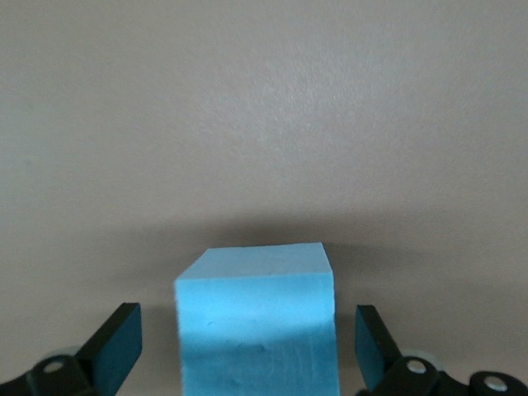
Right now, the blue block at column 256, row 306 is 3.8 centimetres from the gripper tips.
